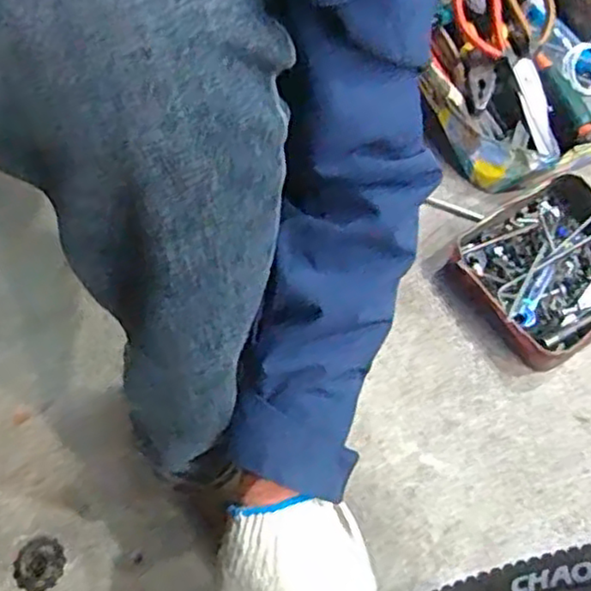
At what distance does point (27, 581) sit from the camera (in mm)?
612

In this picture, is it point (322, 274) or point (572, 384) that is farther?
point (572, 384)

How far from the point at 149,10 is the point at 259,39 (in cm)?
4.4

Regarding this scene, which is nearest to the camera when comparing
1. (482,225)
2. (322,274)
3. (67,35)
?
(67,35)

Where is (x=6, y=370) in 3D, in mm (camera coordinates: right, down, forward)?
(-289, 75, 699)

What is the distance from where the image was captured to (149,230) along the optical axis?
0.912 feet

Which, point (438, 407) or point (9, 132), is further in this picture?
point (438, 407)

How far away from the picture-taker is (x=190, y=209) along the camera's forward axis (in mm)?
273

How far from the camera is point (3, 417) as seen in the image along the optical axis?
681mm

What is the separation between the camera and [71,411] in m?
0.68

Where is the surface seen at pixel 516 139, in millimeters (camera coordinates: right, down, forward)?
(247, -174, 736)

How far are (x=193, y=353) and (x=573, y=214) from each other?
50.5 cm

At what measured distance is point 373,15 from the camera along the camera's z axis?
255mm

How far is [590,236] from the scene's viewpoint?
681mm

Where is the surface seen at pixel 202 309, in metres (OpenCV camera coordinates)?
(-0.045, 0.007, 0.330)

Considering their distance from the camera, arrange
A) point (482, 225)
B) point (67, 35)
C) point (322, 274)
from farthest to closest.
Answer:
point (482, 225) → point (322, 274) → point (67, 35)

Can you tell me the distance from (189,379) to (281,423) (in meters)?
0.07

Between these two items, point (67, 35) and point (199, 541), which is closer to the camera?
point (67, 35)

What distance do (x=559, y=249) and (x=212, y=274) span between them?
18.89 inches

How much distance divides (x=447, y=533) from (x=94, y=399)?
363mm

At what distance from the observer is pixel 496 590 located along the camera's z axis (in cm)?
46.0

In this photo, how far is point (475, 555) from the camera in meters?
0.60

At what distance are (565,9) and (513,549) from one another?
59.7 cm
